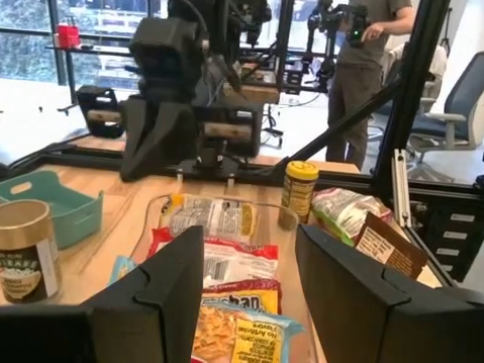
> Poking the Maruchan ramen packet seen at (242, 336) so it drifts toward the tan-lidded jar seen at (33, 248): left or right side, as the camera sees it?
Right
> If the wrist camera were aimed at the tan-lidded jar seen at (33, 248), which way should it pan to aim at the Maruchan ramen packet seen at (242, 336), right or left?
Right
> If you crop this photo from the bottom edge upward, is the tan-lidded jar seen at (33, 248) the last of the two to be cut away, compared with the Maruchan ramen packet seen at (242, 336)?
Yes
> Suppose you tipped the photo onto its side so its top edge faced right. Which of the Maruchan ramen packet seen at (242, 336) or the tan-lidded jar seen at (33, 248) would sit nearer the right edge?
The tan-lidded jar
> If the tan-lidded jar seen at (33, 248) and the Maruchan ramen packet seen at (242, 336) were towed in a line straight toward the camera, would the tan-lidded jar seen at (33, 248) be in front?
No
